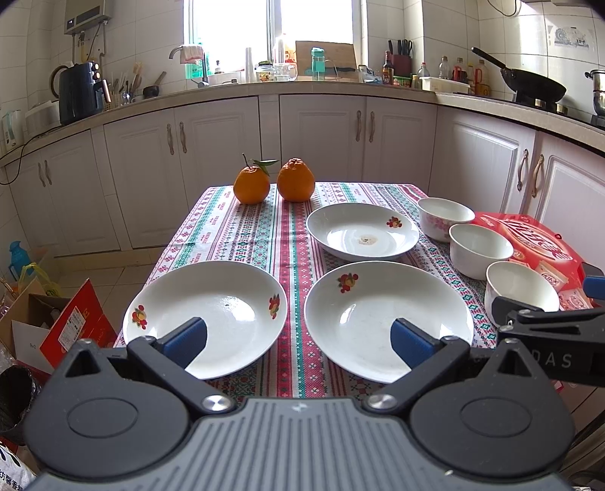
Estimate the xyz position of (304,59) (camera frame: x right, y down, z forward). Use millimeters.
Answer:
(31, -1104, 1327)

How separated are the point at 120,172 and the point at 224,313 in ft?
4.015

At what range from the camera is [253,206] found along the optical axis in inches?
23.71

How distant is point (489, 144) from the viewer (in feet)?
2.768

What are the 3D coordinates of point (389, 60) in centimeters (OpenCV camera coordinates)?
(54.3, -116.4, 134.0)

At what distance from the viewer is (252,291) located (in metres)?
0.338

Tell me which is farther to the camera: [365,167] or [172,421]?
[365,167]

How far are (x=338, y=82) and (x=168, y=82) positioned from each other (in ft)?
3.432

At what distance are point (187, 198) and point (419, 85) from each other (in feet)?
4.434

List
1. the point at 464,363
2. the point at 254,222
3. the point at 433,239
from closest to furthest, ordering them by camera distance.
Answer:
1. the point at 464,363
2. the point at 433,239
3. the point at 254,222

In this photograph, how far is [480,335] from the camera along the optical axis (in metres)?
0.278

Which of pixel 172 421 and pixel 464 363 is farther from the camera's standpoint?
pixel 464 363

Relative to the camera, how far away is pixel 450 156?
1133 mm

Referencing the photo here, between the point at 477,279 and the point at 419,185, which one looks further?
the point at 419,185

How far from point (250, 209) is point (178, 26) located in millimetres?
1527

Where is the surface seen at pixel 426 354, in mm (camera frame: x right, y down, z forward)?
(50, 40, 98)

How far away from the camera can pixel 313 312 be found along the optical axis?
28.9 cm

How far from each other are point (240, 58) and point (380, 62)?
2.854 feet

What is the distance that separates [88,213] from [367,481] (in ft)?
5.489

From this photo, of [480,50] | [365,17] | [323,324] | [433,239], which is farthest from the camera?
[365,17]

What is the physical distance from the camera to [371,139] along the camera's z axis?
1.211 m

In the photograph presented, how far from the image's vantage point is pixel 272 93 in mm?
1040

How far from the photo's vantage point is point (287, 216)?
0.554 metres
